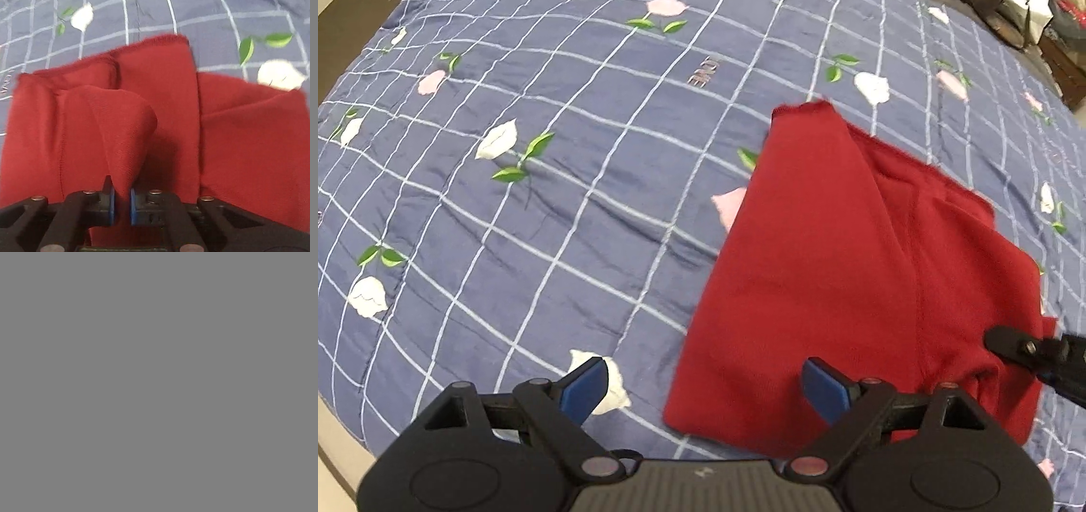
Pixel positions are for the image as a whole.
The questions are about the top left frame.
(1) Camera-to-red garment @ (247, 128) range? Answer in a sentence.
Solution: The camera's distance to the red garment @ (247, 128) comes out to 0.181 metres.
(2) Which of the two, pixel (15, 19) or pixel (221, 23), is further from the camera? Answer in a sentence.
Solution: Of pixel (15, 19) and pixel (221, 23), the one sitting further away is pixel (15, 19).
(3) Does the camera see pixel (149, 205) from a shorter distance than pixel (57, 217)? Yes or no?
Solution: no
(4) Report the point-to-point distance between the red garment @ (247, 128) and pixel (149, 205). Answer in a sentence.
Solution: The Euclidean distance from the red garment @ (247, 128) to pixel (149, 205) measures 0.116 metres.
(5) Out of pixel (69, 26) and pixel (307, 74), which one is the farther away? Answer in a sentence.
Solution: Comparing pixel (69, 26) with pixel (307, 74), the object at greater depth is pixel (69, 26).
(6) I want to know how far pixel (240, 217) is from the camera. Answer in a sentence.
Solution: From where the picture was taken, pixel (240, 217) is about 0.079 metres away.
